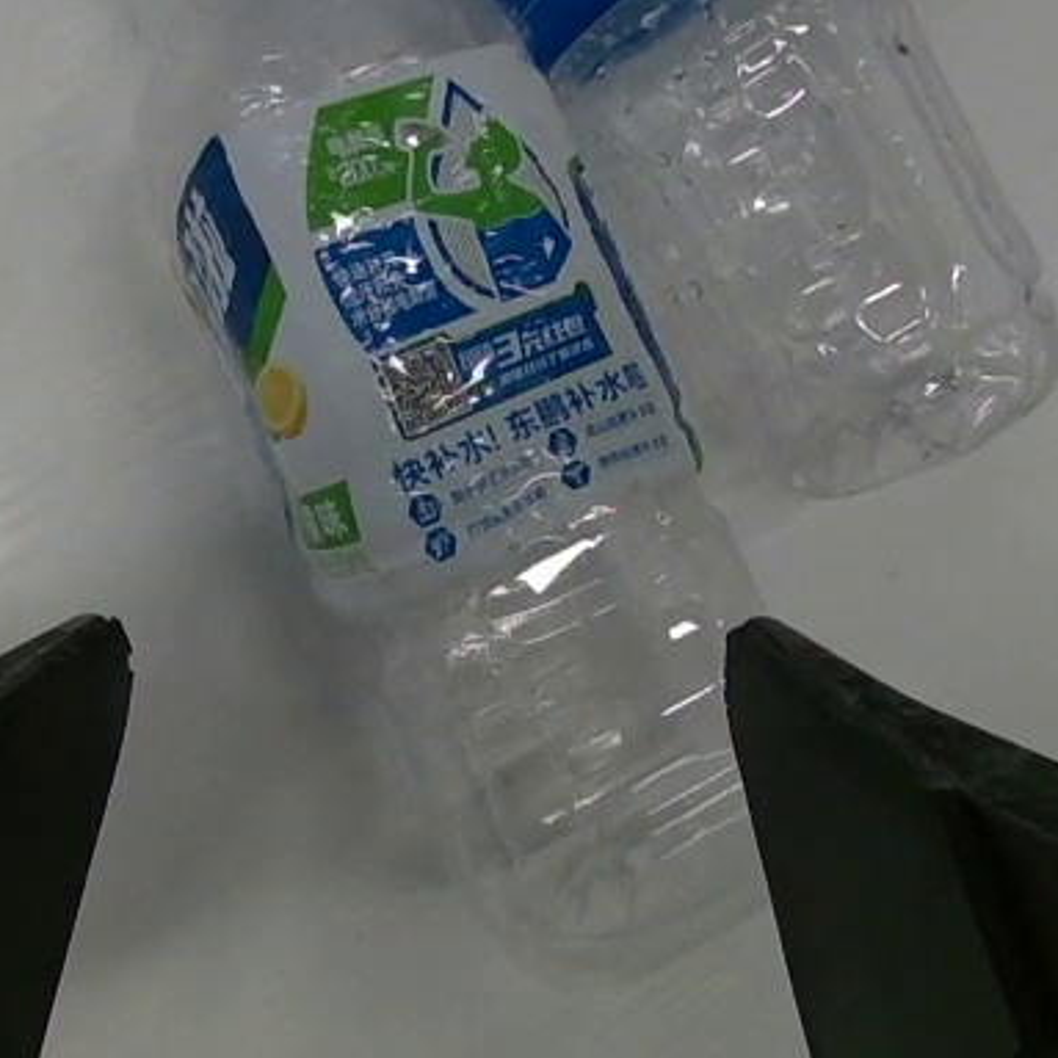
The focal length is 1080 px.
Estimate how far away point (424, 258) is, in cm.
14.9
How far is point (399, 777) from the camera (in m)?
0.207
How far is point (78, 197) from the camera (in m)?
0.194
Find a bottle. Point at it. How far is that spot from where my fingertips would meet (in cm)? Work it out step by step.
Where the fingertips would meet: pixel (426, 639), depth ~ 14.9 cm
Bottle: pixel (415, 299), depth ~ 14.9 cm
Ahead = object depth - fingertip depth = 14.9 - 14.9 = 0.0 cm
Right of the fingertips ~ -0.1 cm
Down from the fingertips ~ -4.7 cm
Total distance = sqrt(ahead**2 + right**2 + down**2) = sqrt(0.0**2 + (-0.1)**2 + (-4.7)**2) = 4.7 cm
